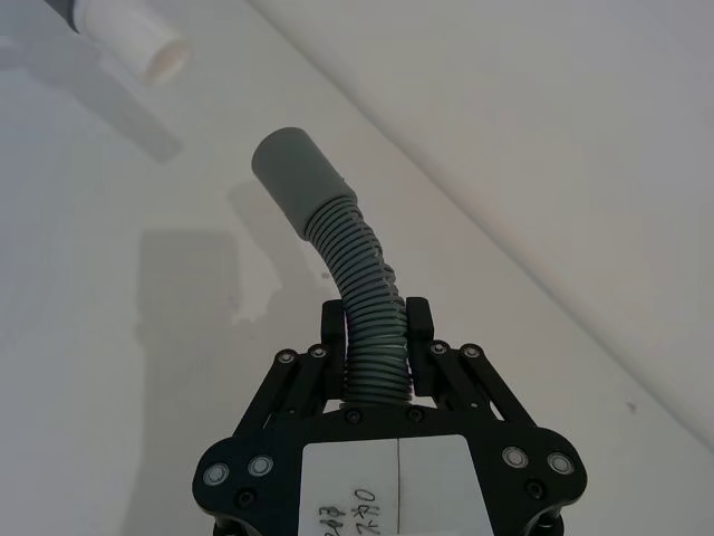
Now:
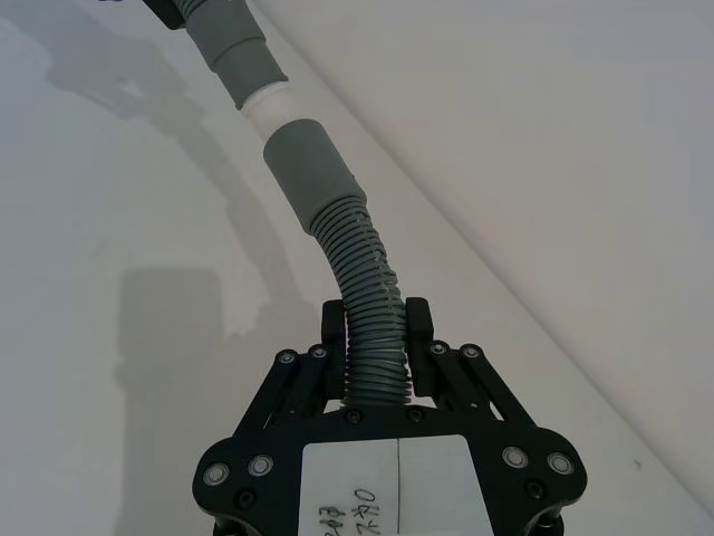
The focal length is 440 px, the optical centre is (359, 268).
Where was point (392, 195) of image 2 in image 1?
[338, 130]
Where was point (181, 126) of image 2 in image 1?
[62, 71]
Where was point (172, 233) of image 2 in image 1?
[56, 206]
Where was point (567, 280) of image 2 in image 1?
[545, 209]
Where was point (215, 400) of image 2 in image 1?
[123, 402]
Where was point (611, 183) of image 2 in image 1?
[589, 86]
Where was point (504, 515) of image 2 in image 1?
on the gripper
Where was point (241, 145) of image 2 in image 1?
[144, 88]
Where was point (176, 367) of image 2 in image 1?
[69, 370]
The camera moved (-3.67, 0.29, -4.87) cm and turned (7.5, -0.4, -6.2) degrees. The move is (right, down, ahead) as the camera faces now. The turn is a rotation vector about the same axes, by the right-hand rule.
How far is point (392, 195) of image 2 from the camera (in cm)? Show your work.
In image 1: (338, 130)
Lens distortion: small
With the camera's turn undone = (338, 130) rotated by (-7.5, 0.4, 6.2) degrees = (353, 190)
Shift in x = 353 - 392 = -39 px
Pixels from centre = 353 - 359 = -6 px
Depth = (focal length · move right - pixels from centre · move ahead) / shift = (440 · (-3.67) - (-6) · (-4.87)) / (-39) = (-1614.8 - 29.22) / (-39) = -1644.02 / (-39) = 42.2 cm
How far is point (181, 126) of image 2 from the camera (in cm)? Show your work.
In image 1: (62, 71)
Lens distortion: small
With the camera's turn undone = (62, 71) rotated by (-7.5, 0.4, 6.2) degrees = (100, 109)
Shift in x = 100 - 181 = -81 px
Pixels from centre = 100 - 359 = -259 px
Depth = (focal length · move right - pixels from centre · move ahead) / shift = (440 · (-3.67) - (-259) · (-4.87)) / (-81) = (-1614.8 - 1261.33) / (-81) = -2876.13 / (-81) = 35.5 cm
